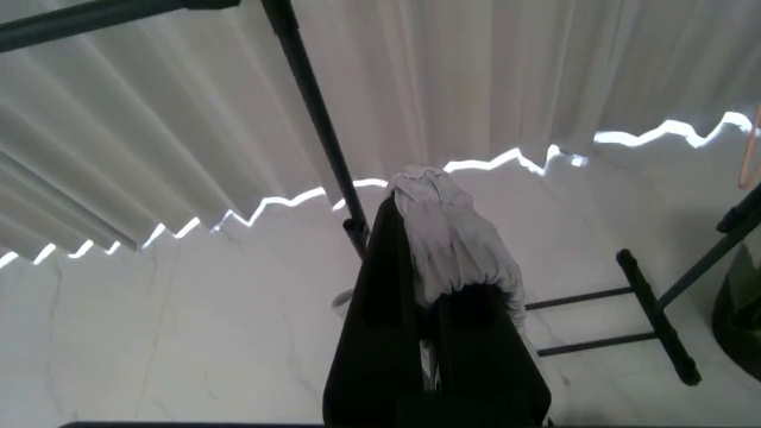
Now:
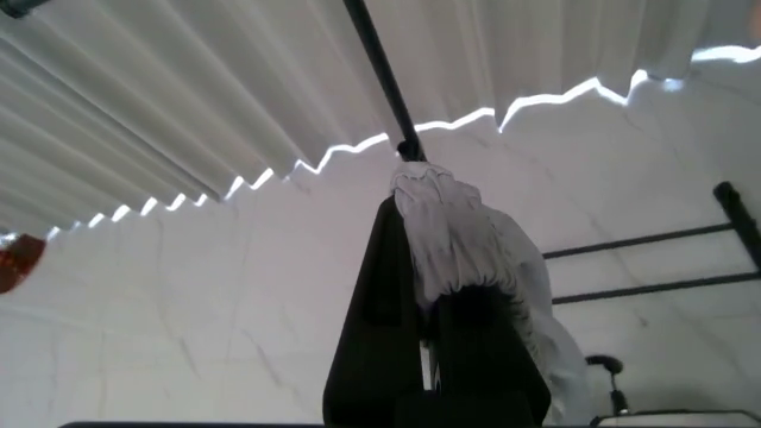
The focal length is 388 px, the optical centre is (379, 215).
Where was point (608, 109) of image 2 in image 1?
[528, 178]
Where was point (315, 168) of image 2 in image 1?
[247, 219]
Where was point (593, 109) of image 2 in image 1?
[516, 177]
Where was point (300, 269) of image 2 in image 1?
[225, 328]
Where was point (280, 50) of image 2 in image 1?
[217, 101]
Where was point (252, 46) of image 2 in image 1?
[187, 95]
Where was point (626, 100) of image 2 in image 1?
[543, 171]
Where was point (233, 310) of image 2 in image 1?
[143, 377]
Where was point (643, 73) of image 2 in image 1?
[556, 147]
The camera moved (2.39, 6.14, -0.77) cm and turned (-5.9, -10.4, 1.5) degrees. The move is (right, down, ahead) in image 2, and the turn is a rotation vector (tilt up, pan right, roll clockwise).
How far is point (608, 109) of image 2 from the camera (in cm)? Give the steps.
In image 1: (528, 178)
Lens distortion: small
Corrected for the turn = (528, 178) rotated by (5.9, 10.4, -1.5) degrees = (618, 126)
Parallax in y = 126 - 109 = 17 px
Pixels from centre = 126 - 215 = -89 px
Depth = (focal length · move down - pixels from centre · move ahead) / parallax = (388 · 6.14 - (-89) · (-0.77)) / 17 = (2382.32 - 68.53) / 17 = 2313.79 / 17 = 136.1 cm
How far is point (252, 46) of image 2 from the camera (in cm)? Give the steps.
In image 1: (187, 95)
Lens distortion: small
Corrected for the turn = (187, 95) rotated by (5.9, 10.4, -1.5) degrees = (260, 64)
Parallax in y = 64 - 46 = 18 px
Pixels from centre = 64 - 215 = -151 px
Depth = (focal length · move down - pixels from centre · move ahead) / parallax = (388 · 6.14 - (-151) · (-0.77)) / 18 = (2382.32 - 116.27) / 18 = 2266.05 / 18 = 125.9 cm
